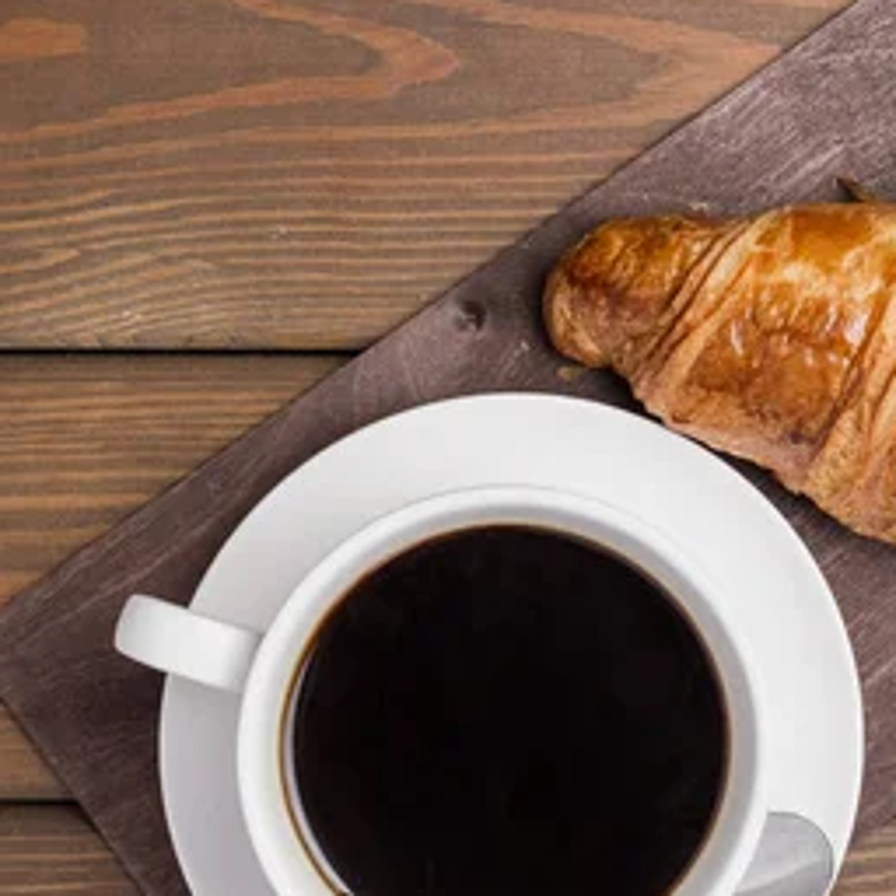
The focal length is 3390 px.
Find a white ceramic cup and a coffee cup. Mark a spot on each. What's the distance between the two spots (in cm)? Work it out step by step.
White ceramic cup: at (278, 810), depth ~ 64.1 cm
Coffee cup: at (341, 635), depth ~ 64.4 cm
Offset in the image plane ~ 3.5 cm
Depth offset = 64.4 - 64.1 = 0.3 cm
Total distance = sqrt(offset in the image plane**2 + depth offset**2) = sqrt(3.5**2 + 0.3**2) = 3.5 cm
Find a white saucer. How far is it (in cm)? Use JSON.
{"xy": [446, 467], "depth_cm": 67.2}
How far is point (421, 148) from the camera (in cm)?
71.2
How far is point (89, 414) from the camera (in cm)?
71.3
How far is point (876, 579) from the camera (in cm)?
70.8
